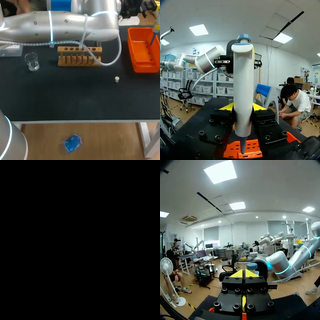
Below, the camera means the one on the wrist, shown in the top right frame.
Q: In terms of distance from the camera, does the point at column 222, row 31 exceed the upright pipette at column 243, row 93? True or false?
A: true
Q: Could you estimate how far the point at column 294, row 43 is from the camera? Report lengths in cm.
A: Estimated at 200.1 cm.
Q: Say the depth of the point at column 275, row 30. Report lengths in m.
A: The point at column 275, row 30 sits about 1.639 m away.
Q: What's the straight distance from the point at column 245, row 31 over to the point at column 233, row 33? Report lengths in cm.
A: Estimated: 46.4 cm.
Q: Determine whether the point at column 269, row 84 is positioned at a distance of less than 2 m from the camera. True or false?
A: false
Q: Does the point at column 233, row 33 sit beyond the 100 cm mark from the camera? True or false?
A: true
